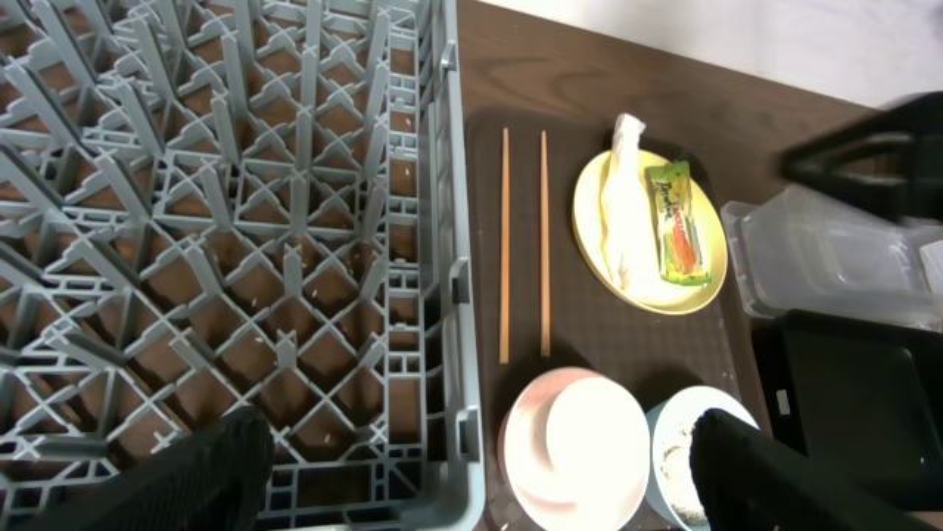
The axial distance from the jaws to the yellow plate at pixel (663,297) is 13.6 in.
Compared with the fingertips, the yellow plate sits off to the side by 7.4 in to the right.
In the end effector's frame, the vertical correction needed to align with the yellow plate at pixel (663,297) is 6.6 in down.
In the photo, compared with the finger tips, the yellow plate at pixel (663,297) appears higher.
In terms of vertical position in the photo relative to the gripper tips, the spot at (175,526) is further down.
